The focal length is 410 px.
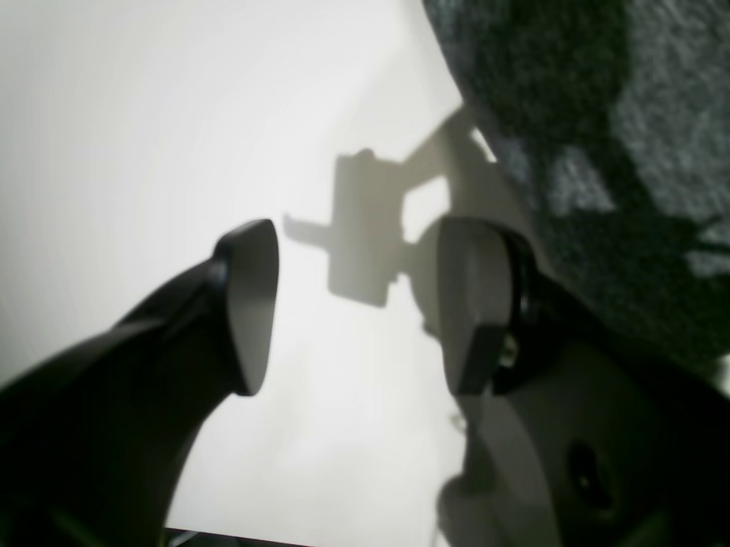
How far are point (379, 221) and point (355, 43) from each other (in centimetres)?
6.4

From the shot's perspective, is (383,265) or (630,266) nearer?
(630,266)

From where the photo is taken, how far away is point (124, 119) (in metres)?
0.245

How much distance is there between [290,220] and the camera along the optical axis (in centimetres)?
19.1

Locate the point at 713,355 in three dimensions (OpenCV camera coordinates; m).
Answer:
(0.098, 0.023, 0.114)

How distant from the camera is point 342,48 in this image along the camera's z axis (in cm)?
15.0

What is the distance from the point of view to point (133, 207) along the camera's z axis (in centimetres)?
26.8

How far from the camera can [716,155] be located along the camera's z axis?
0.343 feet

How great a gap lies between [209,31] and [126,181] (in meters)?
0.124

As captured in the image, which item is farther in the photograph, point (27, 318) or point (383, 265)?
point (27, 318)

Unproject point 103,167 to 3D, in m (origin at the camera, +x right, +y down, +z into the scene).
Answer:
(-0.173, -0.070, 0.275)

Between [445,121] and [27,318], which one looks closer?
[445,121]

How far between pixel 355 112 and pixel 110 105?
0.591 feet

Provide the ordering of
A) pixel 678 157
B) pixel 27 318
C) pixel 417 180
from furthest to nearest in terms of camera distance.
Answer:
pixel 27 318, pixel 417 180, pixel 678 157

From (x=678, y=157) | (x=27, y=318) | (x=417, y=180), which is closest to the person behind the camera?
(x=678, y=157)

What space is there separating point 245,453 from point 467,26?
10.84 inches

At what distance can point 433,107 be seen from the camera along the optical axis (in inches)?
5.48

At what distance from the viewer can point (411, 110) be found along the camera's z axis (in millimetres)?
143

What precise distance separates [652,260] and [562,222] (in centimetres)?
2.7

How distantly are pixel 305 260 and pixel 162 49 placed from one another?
129mm

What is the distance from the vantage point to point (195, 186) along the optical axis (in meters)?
0.224

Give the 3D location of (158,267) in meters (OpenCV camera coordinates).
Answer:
(-0.134, -0.004, 0.270)

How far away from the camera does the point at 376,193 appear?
16.1 centimetres
